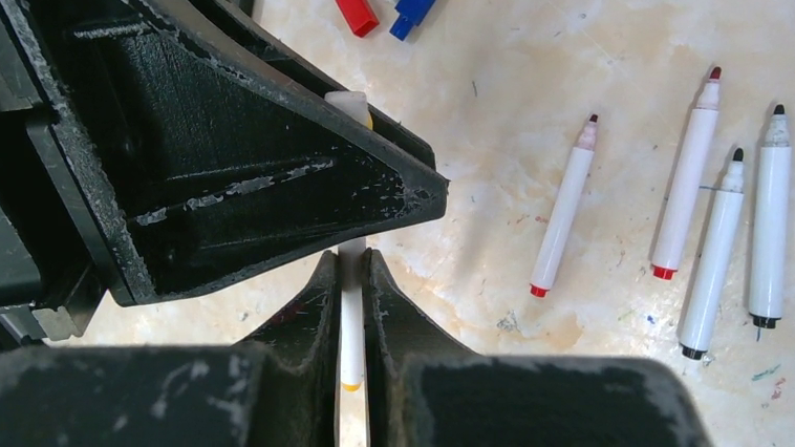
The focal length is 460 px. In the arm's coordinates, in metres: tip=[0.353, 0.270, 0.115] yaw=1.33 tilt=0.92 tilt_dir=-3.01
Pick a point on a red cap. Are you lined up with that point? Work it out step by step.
Red cap: pixel (360, 17)
Where the gripper would land, going straight down: (439, 231)
Offset right in the picture ~ -0.040 m
Offset up in the picture ~ 0.112 m
Picture right, in the arm's axes = (cos(yaw), sin(yaw)) = (cos(1.33), sin(1.33)) = (0.238, 0.971)
Picture up, in the arm's axes = (-sin(yaw), cos(yaw)) = (-0.971, 0.238)
Move = offset right * picture right + offset up * picture up = -0.040 * (0.238, 0.971) + 0.112 * (-0.971, 0.238) = (-0.118, -0.012) m
Goal = tip + move = (0.353, 0.270) + (-0.118, -0.012) = (0.235, 0.258) m
Length of the move = sqrt((-0.118)**2 + (-0.012)**2) = 0.119 m
Lined up (within 0.02 m)? 0.119 >= 0.02, so no
